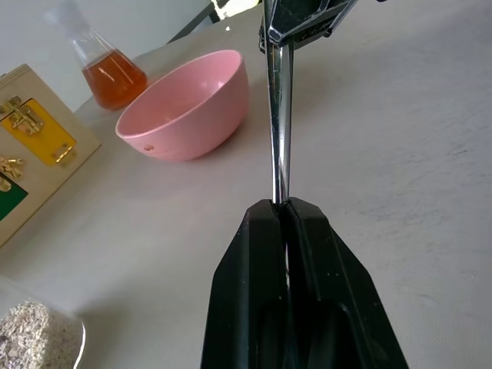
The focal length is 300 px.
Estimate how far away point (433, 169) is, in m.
0.155
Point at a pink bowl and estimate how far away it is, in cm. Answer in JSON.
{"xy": [167, 132], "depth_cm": 22.8}
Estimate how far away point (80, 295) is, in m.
0.212
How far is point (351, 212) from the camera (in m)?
0.160
